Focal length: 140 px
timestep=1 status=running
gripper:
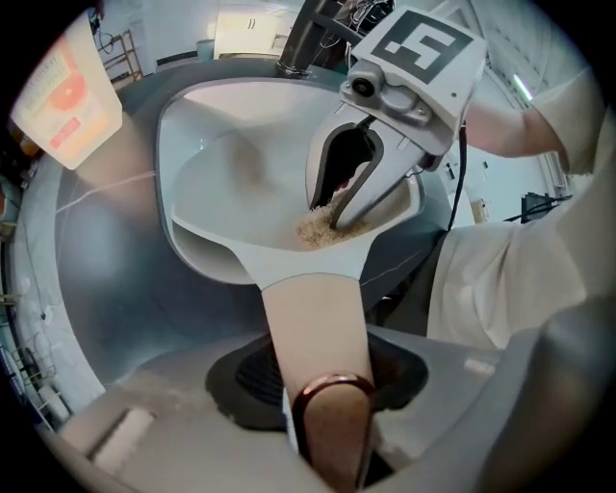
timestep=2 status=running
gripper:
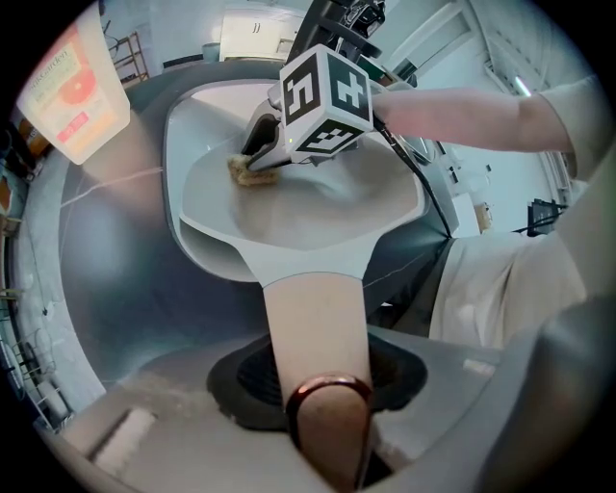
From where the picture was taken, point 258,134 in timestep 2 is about 162 millimetres away.
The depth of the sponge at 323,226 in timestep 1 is 137 millimetres.
